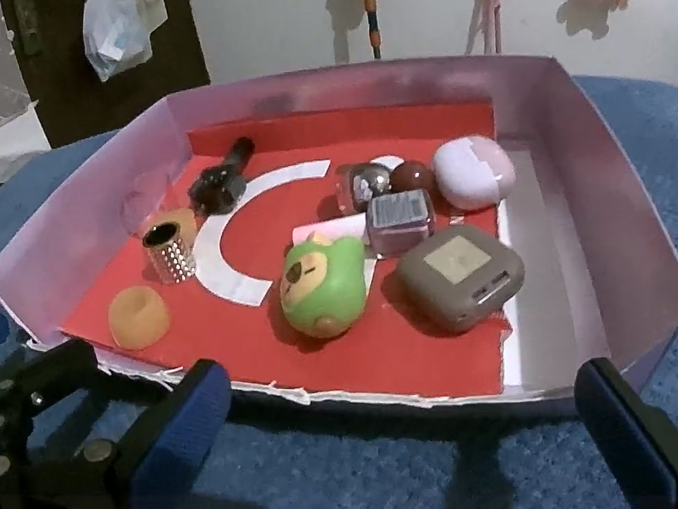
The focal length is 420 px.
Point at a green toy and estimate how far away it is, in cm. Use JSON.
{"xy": [325, 288], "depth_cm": 16.8}
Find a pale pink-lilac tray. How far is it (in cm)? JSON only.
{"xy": [626, 192], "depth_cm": 15.1}
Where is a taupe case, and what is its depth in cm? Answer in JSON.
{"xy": [462, 278], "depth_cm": 17.7}
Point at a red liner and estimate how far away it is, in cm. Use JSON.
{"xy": [400, 356], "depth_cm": 17.4}
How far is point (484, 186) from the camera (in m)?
0.228
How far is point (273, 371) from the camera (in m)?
0.174
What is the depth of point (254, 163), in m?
0.316
